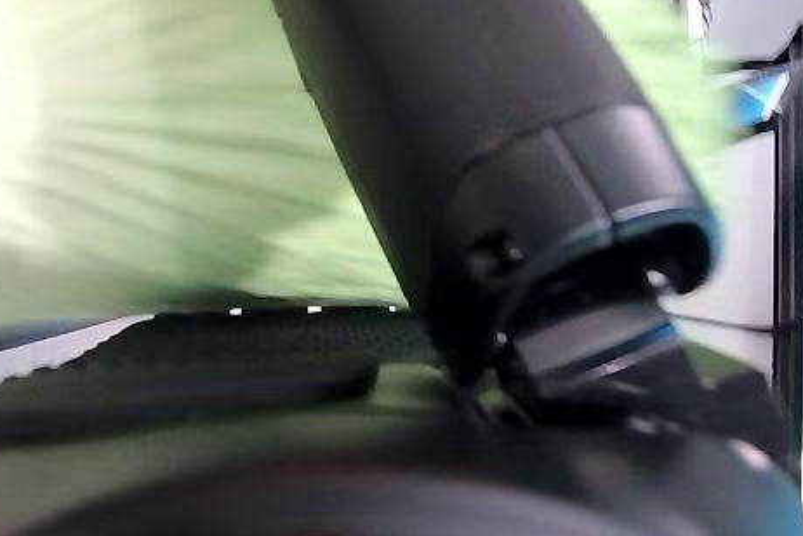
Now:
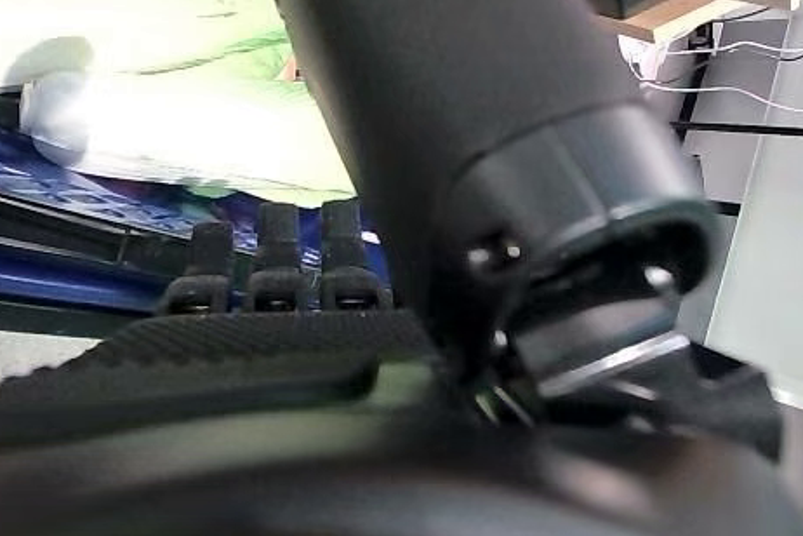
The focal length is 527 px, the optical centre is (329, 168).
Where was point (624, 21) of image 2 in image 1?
out of view
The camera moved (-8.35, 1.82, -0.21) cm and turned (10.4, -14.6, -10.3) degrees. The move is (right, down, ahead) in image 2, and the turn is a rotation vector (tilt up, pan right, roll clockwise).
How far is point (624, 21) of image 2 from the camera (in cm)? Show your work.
Match in image 1: out of view, so can't triangulate
Depth: about 42.1 cm
